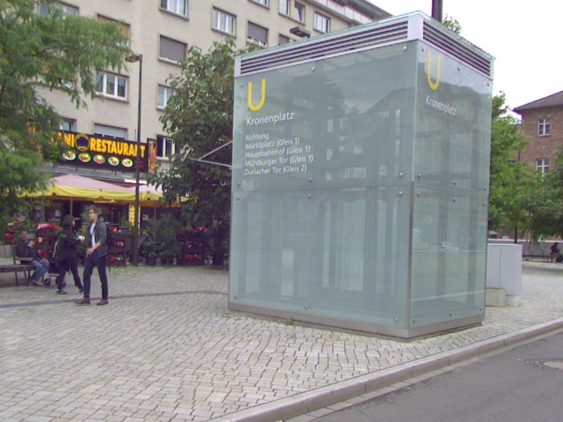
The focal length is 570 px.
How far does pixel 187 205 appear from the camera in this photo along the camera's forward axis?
1986 centimetres

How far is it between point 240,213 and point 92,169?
20.8m

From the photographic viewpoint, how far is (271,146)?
9.82 metres

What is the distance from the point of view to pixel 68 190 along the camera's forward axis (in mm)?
19260

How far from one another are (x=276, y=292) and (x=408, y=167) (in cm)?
291

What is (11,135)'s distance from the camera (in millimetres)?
11405

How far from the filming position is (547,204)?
102 ft

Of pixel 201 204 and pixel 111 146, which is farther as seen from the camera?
pixel 111 146

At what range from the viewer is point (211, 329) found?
27.9 ft

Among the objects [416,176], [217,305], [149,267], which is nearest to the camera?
[416,176]

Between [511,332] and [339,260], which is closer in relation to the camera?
[339,260]

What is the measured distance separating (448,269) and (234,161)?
3.89m

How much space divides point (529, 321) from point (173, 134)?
13.6 meters

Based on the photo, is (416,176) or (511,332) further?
(511,332)

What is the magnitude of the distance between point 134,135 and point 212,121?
588 inches

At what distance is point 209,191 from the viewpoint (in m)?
19.2

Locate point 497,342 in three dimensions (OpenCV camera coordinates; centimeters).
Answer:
(305, 183, 887)

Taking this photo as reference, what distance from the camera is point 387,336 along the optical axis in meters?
8.45

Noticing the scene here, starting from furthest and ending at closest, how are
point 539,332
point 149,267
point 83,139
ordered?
point 83,139
point 149,267
point 539,332

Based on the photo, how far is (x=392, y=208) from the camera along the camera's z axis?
27.8ft

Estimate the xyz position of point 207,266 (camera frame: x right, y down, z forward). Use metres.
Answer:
(-2.66, 1.92, 20.42)

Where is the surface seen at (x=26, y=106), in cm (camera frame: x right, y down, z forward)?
(-542, -217, 1166)

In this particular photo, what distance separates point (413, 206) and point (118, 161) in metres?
21.9
